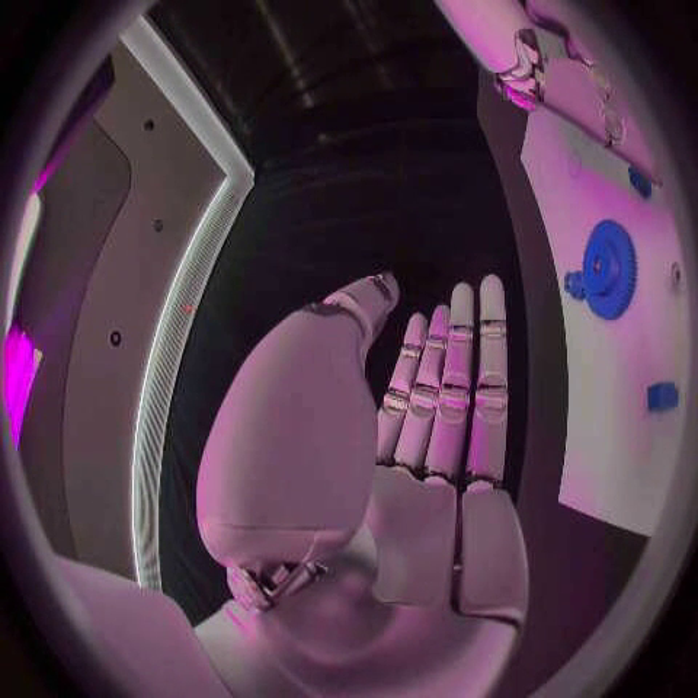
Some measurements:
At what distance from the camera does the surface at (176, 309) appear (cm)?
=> 84.6 centimetres.
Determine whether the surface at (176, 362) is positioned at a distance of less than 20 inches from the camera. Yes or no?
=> No.
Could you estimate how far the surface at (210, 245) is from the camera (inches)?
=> 39.4 inches.
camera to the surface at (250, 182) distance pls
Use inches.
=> 49.0 inches.
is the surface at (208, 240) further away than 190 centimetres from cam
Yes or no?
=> No.
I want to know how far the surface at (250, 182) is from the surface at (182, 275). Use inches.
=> 32.9 inches.
